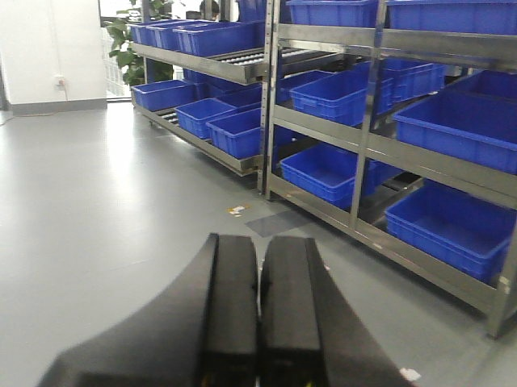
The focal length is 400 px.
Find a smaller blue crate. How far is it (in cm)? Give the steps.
Location: (189, 121)
Endpoints: (180, 126), (235, 110)
Apparent size = sqrt((235 - 180)^2 + (126 - 110)^2) = 57 px
Real size ≈ 40.7 cm
Depth = focal length * real size / apparent size = 400 * 40.7 / 57 = 285.6 cm
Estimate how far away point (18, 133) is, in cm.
323.0
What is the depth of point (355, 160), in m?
2.010
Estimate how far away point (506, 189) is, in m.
1.203
